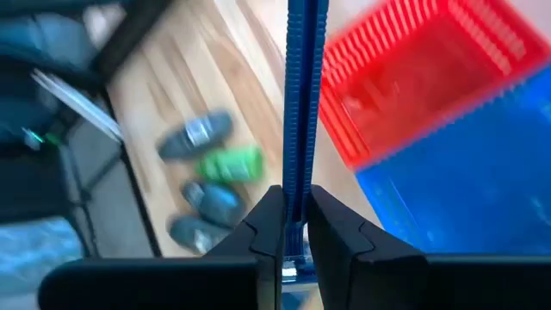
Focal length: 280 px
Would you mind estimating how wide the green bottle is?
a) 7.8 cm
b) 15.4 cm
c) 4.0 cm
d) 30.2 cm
c
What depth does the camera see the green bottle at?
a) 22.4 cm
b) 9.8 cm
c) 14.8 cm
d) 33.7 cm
d
